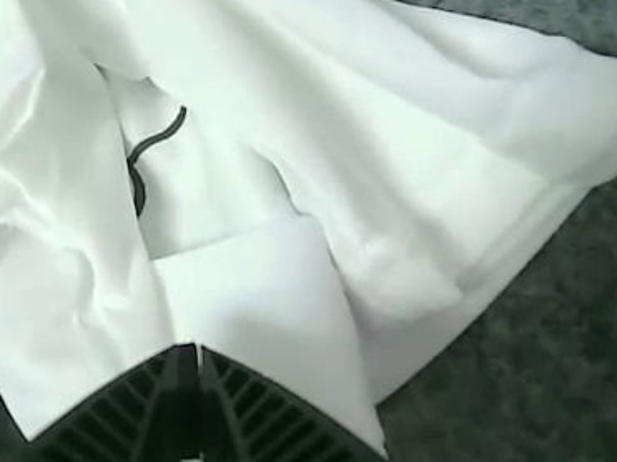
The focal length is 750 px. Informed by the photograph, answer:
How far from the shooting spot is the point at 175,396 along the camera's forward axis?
114mm

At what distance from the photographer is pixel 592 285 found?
15.8cm

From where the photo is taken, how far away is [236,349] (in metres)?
0.139

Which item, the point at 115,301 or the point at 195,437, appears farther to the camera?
the point at 115,301

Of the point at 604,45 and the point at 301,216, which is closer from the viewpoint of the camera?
the point at 301,216

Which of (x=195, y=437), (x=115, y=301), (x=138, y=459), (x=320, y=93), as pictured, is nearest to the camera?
(x=138, y=459)

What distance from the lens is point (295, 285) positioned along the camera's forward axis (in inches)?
5.49

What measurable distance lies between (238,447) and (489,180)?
8.3 cm

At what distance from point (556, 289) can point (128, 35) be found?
0.340 ft

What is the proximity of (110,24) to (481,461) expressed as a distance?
0.118m

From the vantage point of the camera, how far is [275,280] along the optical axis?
5.49 inches

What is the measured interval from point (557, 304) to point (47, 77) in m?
0.110

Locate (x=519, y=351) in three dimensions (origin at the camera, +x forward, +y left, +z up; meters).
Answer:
(0.157, -0.043, -0.025)

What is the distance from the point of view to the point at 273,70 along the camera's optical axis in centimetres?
15.6

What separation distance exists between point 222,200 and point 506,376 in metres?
0.068

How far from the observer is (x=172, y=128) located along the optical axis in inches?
6.43

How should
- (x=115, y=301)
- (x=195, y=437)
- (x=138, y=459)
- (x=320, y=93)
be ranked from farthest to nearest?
(x=320, y=93), (x=115, y=301), (x=195, y=437), (x=138, y=459)

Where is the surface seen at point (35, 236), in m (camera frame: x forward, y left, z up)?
(0.141, 0.052, -0.001)

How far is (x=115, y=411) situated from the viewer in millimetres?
106

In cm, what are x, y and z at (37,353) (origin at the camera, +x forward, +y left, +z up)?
(13.6, 5.0, -2.3)

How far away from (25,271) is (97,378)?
25 mm

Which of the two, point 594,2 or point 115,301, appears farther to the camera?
point 594,2

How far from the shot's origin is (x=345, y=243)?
0.463ft
